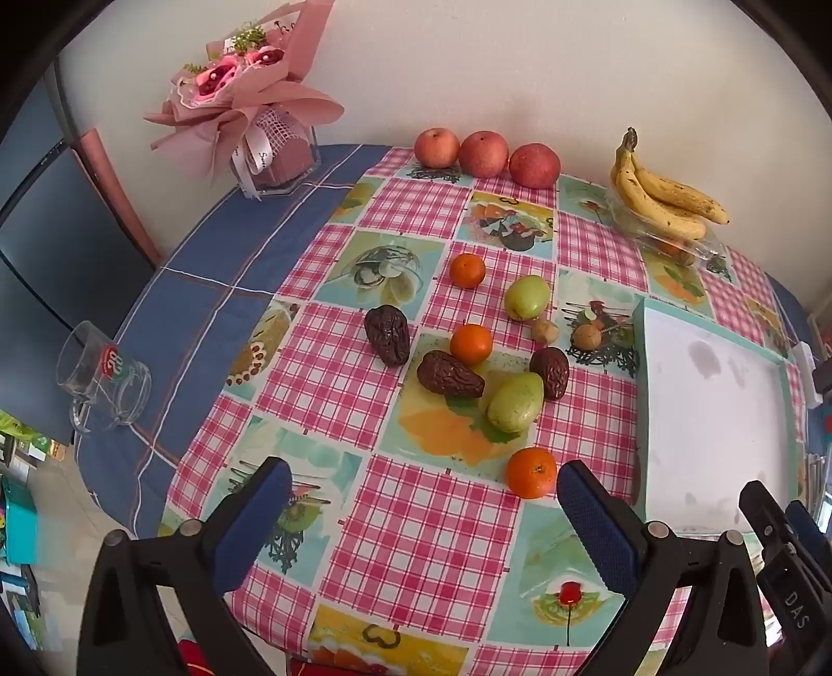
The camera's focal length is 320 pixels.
Operator: Approaching the pink bouquet to sweep it over to the dark date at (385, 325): come at it from the left or right, in camera terms?
Robot: Left
Operator: Which way would a fan aimed from the pink bouquet at the dark date push the air, left or right as seen by the camera?
Robot: Right
Operator: Pulling the white teal-rimmed tray at (689, 374) to centre it in the picture: is the leading edge its right or left side?
Robot: Left
